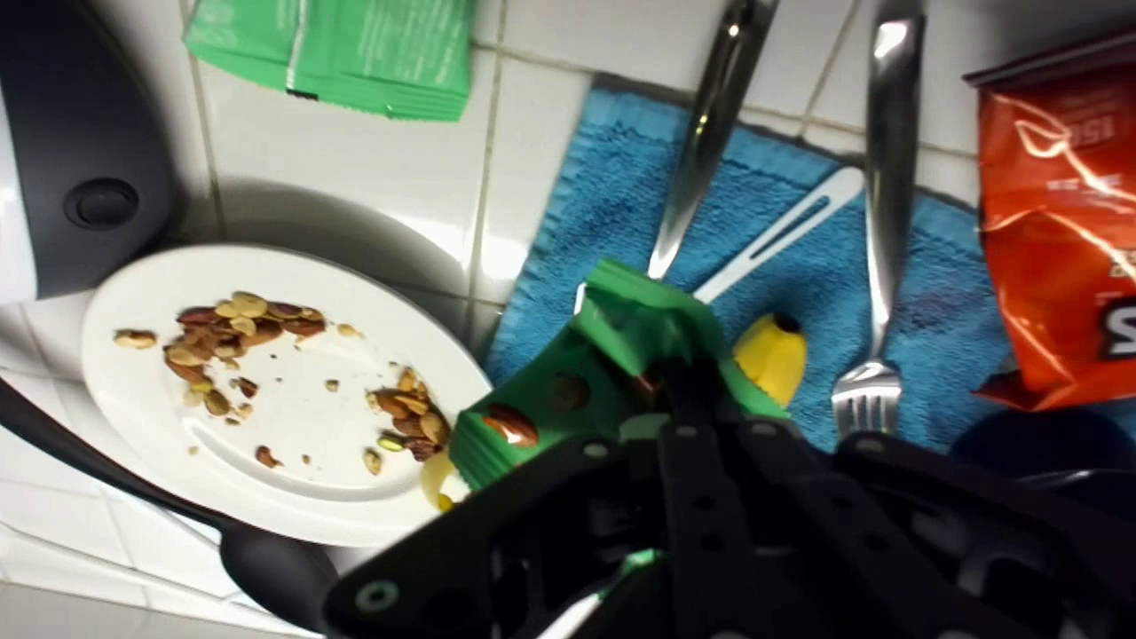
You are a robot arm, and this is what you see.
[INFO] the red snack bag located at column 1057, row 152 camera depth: 198 mm
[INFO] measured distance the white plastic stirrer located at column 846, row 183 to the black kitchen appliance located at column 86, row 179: 276 mm
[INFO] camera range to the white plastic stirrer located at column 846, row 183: 236 mm
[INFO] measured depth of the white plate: 373 mm
